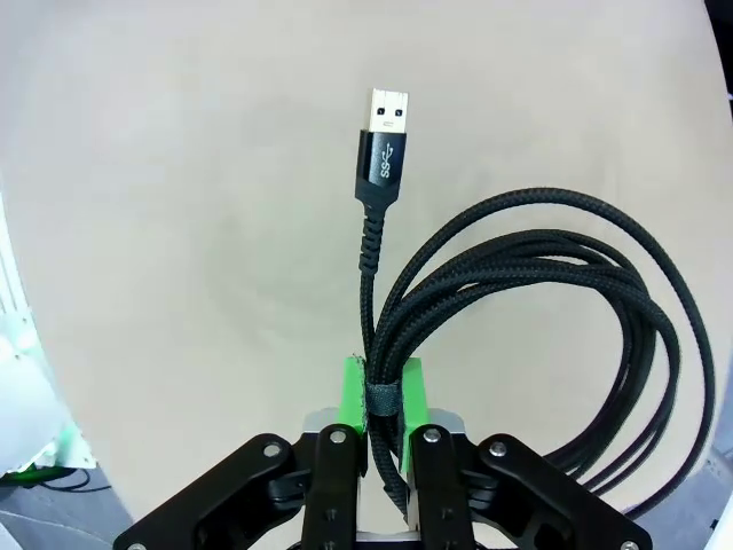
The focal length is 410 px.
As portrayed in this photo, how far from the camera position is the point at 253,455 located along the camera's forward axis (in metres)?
0.100

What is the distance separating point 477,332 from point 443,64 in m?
0.171

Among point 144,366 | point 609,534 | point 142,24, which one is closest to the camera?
point 609,534

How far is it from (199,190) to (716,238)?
390 millimetres

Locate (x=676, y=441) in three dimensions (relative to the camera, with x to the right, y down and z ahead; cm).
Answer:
(30.0, 15.4, 30.2)

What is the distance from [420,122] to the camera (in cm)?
23.1

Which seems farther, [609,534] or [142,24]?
[142,24]

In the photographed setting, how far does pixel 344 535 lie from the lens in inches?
2.97

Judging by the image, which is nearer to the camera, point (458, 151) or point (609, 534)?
point (609, 534)

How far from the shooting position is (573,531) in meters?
0.074

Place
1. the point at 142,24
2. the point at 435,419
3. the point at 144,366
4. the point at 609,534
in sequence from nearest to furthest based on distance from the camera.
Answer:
the point at 609,534 < the point at 435,419 < the point at 142,24 < the point at 144,366

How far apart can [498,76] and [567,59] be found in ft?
0.174

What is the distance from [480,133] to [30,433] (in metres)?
0.592

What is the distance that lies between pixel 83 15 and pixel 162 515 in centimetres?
31.9

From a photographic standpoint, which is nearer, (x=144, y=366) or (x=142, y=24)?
(x=142, y=24)

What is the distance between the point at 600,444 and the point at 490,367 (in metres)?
0.127

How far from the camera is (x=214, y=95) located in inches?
8.78

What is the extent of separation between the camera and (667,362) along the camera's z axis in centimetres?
27.8

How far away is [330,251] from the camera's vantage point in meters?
0.250

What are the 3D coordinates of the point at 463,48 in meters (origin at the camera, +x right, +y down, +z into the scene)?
(0.058, -0.143, 0.219)

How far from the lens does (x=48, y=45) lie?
20.3 centimetres

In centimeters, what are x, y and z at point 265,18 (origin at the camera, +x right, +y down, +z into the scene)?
(-6.3, -16.2, 21.1)

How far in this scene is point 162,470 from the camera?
29.4cm
